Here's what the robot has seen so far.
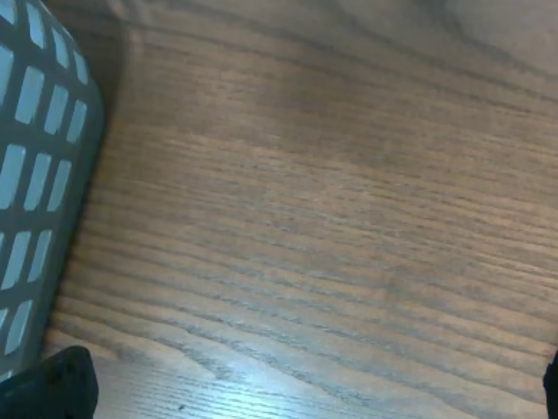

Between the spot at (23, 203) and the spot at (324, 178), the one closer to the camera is the spot at (23, 203).
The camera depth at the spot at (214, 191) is 11.4in.
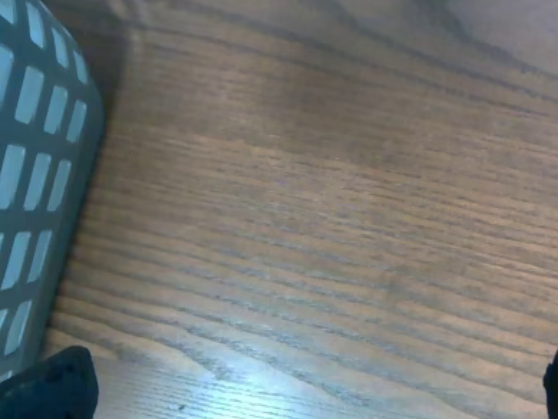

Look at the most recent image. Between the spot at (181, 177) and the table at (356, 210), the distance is 4.2in.
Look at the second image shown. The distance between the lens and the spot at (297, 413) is 10.8in.
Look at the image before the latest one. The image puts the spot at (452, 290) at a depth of 10.7in.
